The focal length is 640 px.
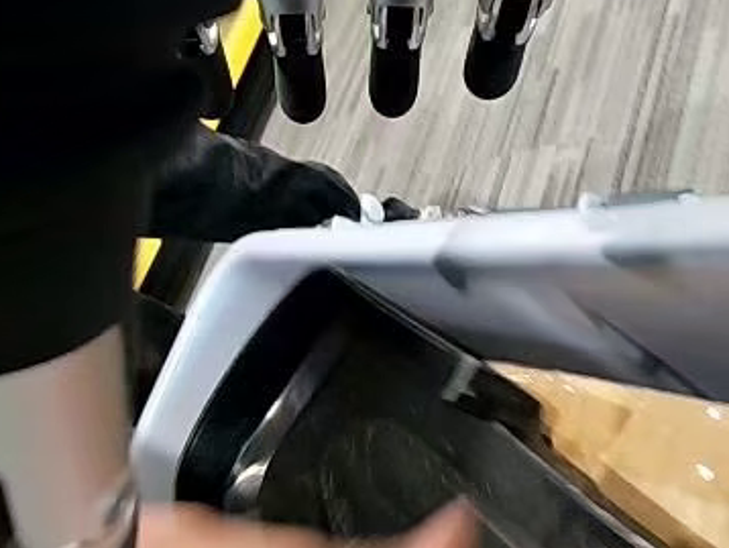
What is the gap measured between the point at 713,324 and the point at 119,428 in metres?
0.15

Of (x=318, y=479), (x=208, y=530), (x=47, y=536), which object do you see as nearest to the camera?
(x=47, y=536)

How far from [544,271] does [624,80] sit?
0.72 meters

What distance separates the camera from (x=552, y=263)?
191 mm

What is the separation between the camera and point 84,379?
2.67 inches

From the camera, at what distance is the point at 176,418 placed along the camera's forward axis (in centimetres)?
40.2

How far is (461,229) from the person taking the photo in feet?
0.75

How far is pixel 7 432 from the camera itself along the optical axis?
2.62 inches

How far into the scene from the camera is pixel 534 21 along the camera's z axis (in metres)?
0.15

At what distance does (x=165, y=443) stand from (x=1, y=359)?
0.37 metres

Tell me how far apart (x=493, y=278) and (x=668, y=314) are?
0.188ft

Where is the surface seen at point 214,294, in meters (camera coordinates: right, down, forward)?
(-0.088, 0.011, 0.377)

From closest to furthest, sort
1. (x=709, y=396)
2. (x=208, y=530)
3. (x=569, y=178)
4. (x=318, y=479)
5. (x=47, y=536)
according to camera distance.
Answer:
1. (x=47, y=536)
2. (x=208, y=530)
3. (x=709, y=396)
4. (x=318, y=479)
5. (x=569, y=178)

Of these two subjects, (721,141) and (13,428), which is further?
(721,141)

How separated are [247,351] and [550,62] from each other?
2.434ft

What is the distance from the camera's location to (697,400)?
0.18 m

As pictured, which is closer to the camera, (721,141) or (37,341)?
(37,341)

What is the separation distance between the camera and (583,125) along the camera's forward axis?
830 millimetres

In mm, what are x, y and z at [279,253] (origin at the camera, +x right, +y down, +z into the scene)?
(-44, -11, 336)

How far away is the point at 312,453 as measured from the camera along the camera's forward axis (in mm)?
350

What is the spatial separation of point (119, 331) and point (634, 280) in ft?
0.47

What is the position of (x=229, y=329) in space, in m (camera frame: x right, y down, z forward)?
(-0.078, 0.031, 0.375)

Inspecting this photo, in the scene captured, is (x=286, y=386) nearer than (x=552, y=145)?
Yes
